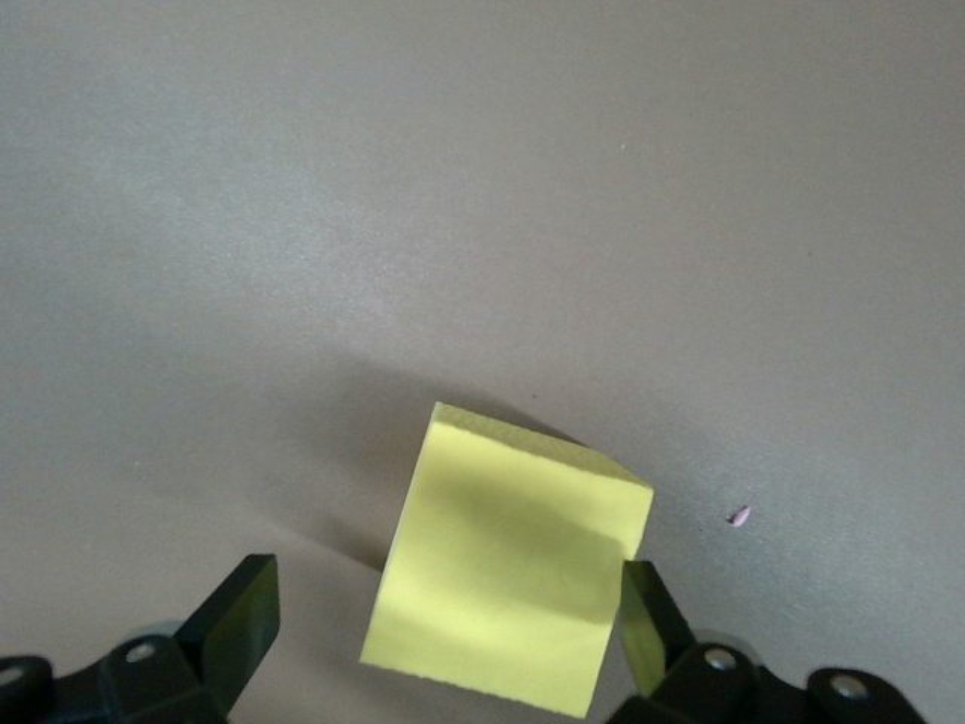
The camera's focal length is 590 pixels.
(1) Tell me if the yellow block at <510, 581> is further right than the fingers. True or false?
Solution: true
